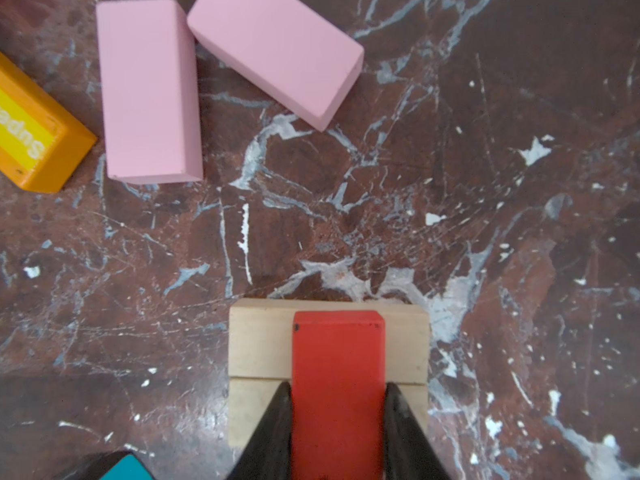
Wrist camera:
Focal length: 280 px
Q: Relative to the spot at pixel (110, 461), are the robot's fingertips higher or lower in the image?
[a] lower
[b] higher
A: b
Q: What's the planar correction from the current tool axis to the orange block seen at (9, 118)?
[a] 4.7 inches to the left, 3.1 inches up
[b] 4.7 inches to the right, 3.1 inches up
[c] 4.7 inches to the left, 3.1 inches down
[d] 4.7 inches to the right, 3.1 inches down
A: a
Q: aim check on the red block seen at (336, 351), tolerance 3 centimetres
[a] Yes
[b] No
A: a
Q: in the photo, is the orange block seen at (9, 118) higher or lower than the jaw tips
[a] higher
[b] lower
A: a
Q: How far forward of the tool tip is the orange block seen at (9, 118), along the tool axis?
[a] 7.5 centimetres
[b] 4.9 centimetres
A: b
